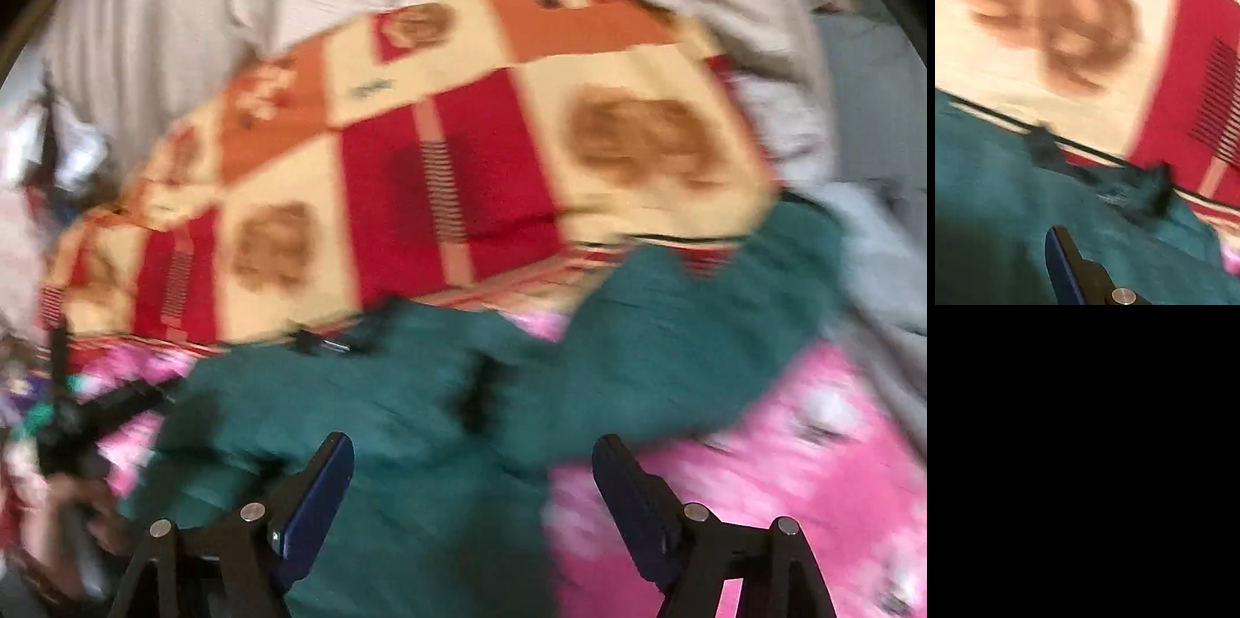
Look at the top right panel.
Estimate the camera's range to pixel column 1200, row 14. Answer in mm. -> 379 mm
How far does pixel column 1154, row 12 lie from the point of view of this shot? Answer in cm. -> 35.3 cm
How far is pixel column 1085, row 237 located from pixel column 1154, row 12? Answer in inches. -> 10.7 in
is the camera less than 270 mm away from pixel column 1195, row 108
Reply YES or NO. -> NO
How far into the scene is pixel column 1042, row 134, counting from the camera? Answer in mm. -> 311 mm
